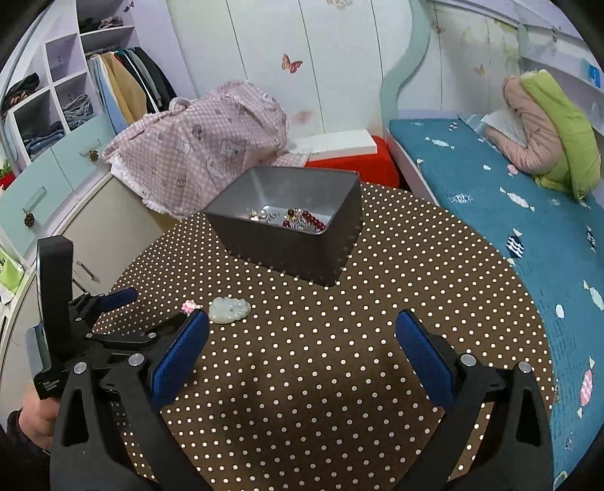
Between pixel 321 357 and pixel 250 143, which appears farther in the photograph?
pixel 250 143

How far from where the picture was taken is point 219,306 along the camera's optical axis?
215mm

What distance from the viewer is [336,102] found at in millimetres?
1210

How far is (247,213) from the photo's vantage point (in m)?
0.30

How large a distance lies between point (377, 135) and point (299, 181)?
1.34m

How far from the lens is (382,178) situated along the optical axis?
1185 mm

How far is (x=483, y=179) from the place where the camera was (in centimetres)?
70.1

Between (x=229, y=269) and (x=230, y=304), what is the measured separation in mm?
58

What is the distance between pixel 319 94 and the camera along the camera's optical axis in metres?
1.18

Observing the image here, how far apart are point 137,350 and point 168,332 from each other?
1.45 inches

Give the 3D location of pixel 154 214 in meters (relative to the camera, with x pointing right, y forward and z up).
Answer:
(-0.737, 0.992, 0.160)

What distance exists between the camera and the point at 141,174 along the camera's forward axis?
30.65 inches

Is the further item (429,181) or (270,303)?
(429,181)

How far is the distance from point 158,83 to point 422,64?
1.54 meters

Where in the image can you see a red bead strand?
(309, 219)

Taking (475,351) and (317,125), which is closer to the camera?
(475,351)

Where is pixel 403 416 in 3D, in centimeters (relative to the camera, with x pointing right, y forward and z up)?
(7.2, 12.2, -12.1)

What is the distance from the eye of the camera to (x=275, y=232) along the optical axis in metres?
0.19
